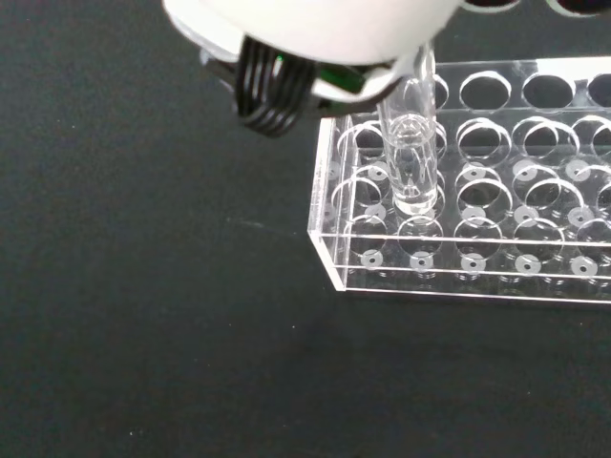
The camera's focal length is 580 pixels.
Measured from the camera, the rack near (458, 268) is 28.2 centimetres away.
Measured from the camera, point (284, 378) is 27.9 centimetres away.
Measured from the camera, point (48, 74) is 38.4 centimetres away.
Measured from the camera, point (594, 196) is 28.0 centimetres away.
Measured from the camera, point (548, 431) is 25.0 centimetres away.
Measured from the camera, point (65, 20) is 40.0 centimetres away.
